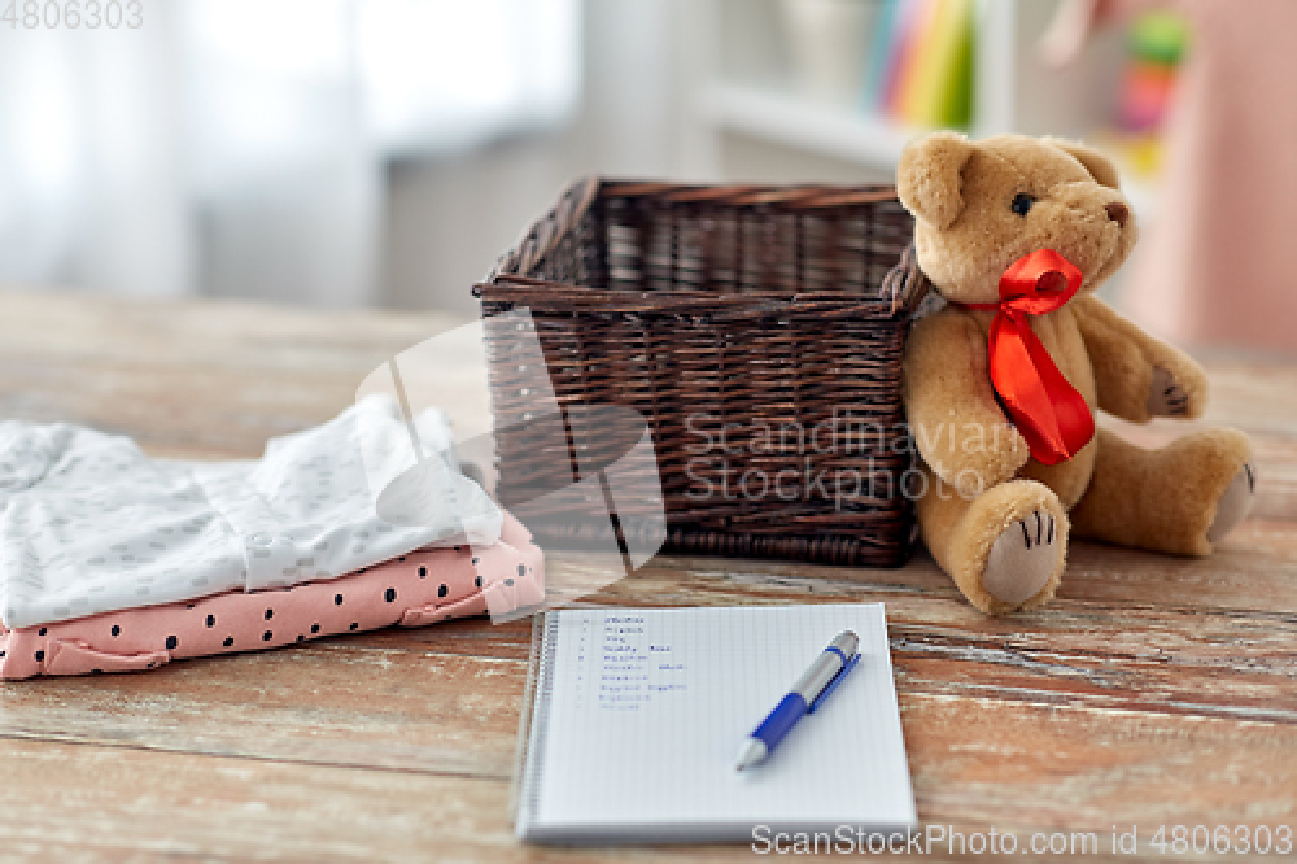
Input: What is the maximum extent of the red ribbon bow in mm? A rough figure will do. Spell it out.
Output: One hundred three millimetres
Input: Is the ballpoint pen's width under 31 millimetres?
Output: Yes
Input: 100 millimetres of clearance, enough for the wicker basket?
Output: No
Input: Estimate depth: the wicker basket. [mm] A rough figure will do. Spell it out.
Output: Nine hundred thirty-nine millimetres
